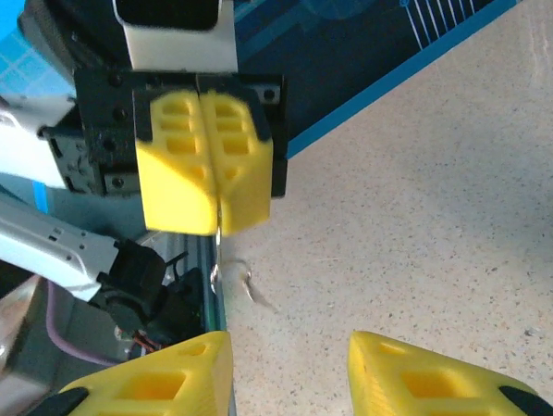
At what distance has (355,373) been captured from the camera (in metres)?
0.084

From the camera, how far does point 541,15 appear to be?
54.5 centimetres

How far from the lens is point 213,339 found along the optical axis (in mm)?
83

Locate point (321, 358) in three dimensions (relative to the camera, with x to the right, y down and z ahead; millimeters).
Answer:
(46, 154, 366)

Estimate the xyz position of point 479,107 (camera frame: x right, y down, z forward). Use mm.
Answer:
(276, -137, 485)

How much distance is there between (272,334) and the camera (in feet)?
1.383

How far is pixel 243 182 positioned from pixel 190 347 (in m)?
0.060

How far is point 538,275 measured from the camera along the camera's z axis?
303 millimetres

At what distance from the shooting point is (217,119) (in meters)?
0.144

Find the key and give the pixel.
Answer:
(215, 275)

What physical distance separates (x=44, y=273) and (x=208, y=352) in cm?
39.5

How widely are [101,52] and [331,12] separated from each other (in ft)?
1.723

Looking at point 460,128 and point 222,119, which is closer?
point 222,119

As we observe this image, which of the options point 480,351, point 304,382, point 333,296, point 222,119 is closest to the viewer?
point 222,119

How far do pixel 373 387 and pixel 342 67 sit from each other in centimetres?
69.6

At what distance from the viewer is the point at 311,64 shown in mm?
673

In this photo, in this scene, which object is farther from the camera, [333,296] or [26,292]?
[26,292]

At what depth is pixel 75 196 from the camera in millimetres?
715
